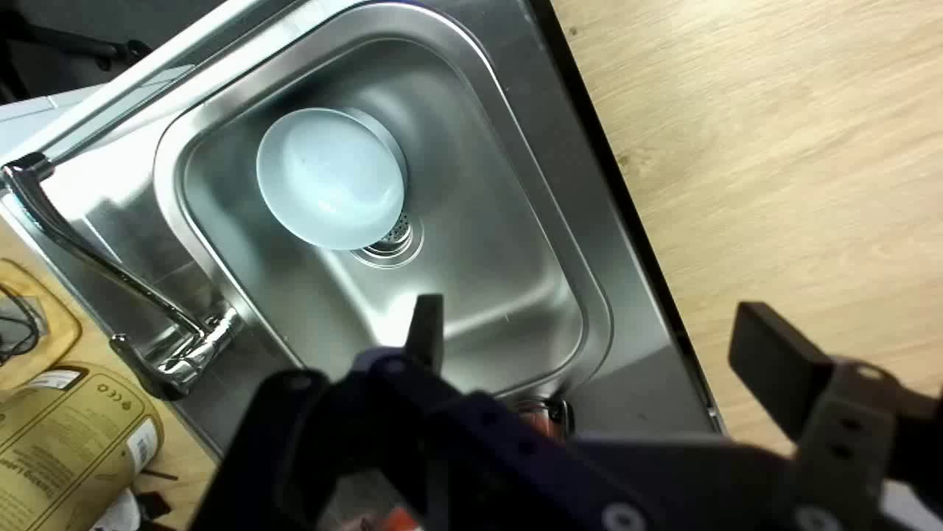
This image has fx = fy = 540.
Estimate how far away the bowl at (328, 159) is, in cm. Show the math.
True span ≈ 17.4 cm
Opposite edges: (257, 178), (405, 178)
Span in the image = 405 − 257 = 148 px
Distance from the camera = focal length × true span / span in the image = 540 × 17.4 / 148 = 63.5 cm
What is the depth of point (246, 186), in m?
0.665
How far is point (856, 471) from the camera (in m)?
0.080
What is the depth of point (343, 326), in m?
0.782
